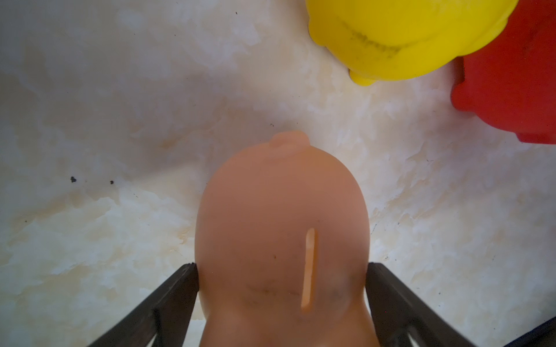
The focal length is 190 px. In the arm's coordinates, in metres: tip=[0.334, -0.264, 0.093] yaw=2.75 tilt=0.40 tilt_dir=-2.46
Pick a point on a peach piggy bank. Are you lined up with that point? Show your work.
Peach piggy bank: pixel (282, 219)
Where the gripper would land: (279, 276)
Gap right in the picture ≈ -0.001 m
Gap up in the picture ≈ 0.032 m
Picture right, in the arm's axes = (cos(yaw), sin(yaw)) = (cos(2.75), sin(2.75)) = (-0.924, 0.382)
Picture up, in the arm's axes = (-sin(yaw), cos(yaw)) = (-0.382, -0.924)
Move = gap right · picture right + gap up · picture up = -0.001 · (-0.924, 0.382) + 0.032 · (-0.382, -0.924) = (-0.011, -0.030) m
Target = tip + move = (0.334, -0.264) + (-0.011, -0.030) = (0.323, -0.294) m
Length of the move = √((-0.011)² + (-0.030)²) = 0.032 m
Lined up (within 0.02 m)? 0.032 ≥ 0.02, so no
